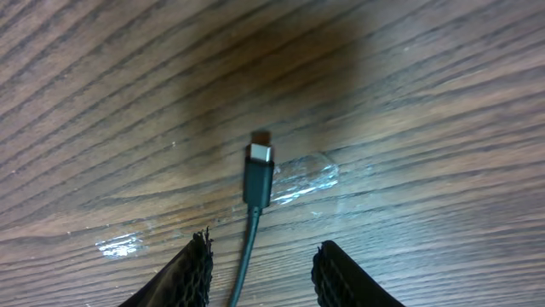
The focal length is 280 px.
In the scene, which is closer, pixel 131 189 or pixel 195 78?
pixel 195 78

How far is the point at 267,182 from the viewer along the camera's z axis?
11.2cm

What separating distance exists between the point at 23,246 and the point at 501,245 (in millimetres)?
240

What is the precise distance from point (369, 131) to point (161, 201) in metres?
0.10

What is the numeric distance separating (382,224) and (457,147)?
4.4cm

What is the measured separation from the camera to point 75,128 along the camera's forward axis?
0.12 metres

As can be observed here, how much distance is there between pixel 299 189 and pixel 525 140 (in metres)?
0.09

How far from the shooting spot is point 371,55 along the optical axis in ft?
0.31

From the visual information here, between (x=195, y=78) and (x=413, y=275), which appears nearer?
(x=195, y=78)

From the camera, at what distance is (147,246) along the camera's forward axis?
142 mm

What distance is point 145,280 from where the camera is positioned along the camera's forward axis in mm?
153

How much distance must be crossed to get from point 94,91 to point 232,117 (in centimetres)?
5.6

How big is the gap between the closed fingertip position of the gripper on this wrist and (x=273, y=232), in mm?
36

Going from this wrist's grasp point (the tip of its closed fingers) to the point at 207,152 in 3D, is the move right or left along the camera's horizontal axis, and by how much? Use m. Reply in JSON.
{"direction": "left", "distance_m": 0.026}

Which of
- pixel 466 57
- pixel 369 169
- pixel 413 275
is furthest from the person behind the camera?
pixel 413 275

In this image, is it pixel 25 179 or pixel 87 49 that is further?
pixel 25 179

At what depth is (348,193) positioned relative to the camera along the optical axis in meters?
0.12

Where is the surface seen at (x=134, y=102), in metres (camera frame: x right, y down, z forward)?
(-0.053, -0.020, 0.109)

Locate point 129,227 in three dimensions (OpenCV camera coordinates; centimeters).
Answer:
(-7.0, 3.7, 13.7)

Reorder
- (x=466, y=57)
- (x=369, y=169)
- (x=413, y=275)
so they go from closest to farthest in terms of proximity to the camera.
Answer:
(x=466, y=57) < (x=369, y=169) < (x=413, y=275)

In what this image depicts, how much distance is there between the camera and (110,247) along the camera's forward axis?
14.5cm

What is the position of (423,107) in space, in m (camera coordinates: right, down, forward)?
(0.056, -0.016, 0.100)

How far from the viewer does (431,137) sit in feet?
0.34

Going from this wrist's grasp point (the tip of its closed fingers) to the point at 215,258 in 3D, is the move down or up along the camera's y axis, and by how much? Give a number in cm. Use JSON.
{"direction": "down", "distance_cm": 2.0}

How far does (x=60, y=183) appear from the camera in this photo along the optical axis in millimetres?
129

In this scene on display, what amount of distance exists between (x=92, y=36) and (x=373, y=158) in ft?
0.38

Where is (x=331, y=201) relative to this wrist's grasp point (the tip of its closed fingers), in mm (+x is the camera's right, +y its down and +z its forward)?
(27, -13, 26)
